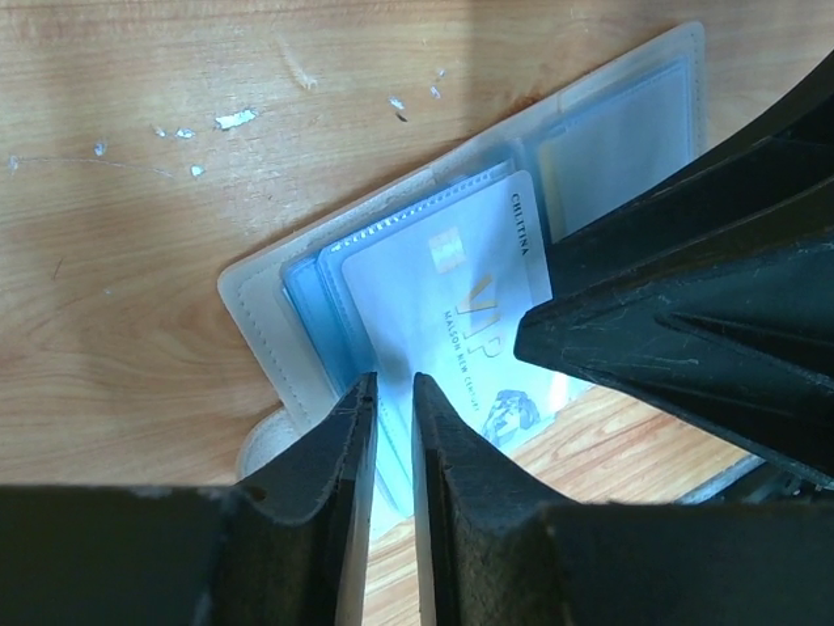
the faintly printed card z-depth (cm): 14.9
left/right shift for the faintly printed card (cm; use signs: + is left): -1.4
